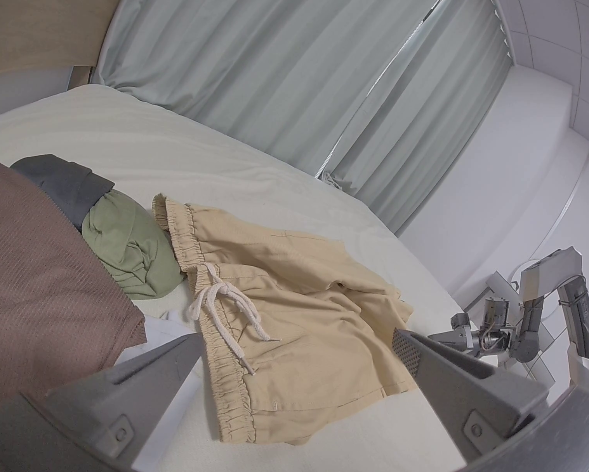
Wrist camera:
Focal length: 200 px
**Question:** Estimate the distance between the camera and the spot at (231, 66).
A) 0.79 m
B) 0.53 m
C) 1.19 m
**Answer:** A

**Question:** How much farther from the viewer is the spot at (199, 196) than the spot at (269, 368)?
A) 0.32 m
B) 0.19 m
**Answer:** B

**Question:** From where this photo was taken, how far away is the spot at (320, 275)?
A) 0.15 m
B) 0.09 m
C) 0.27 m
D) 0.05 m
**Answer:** C

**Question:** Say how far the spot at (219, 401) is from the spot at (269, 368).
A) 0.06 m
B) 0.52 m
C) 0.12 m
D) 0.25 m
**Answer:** A

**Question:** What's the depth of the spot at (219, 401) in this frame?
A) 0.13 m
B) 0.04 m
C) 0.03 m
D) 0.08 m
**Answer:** A

